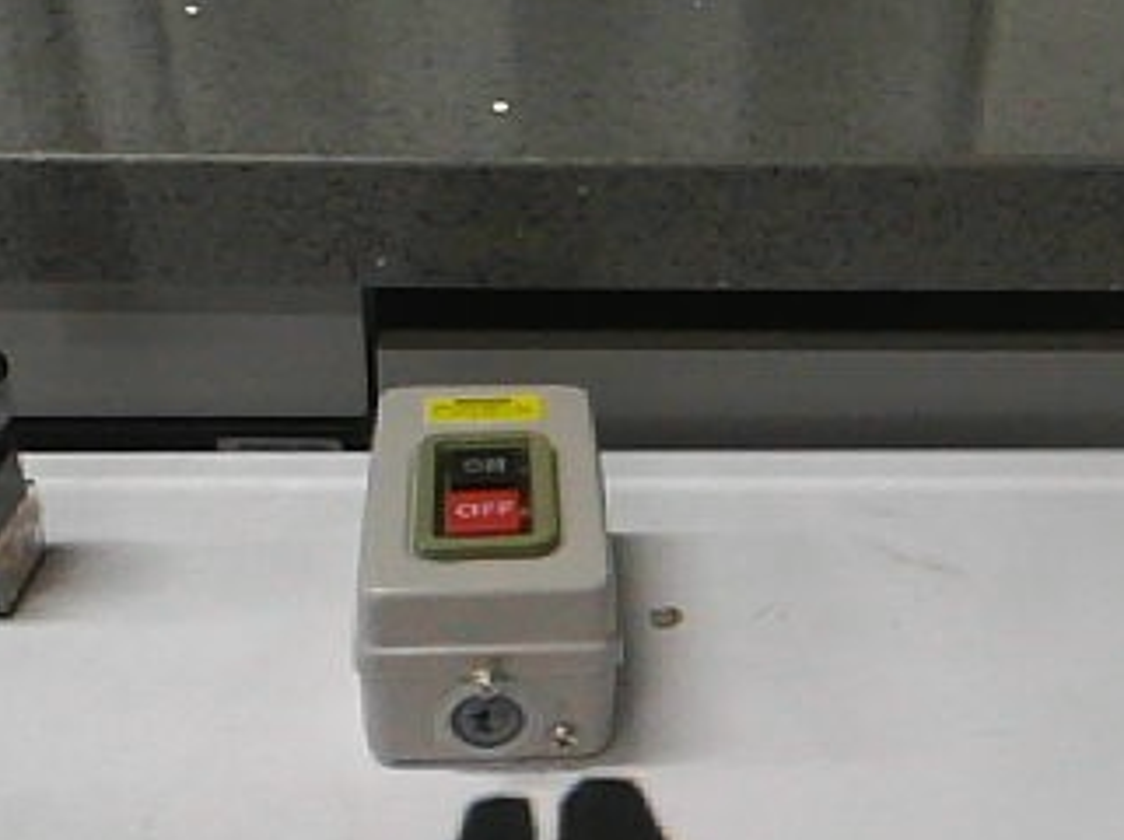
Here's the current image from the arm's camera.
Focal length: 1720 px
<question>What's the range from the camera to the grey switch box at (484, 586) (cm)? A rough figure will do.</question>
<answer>Roughly 37 cm.</answer>
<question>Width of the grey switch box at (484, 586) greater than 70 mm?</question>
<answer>no</answer>
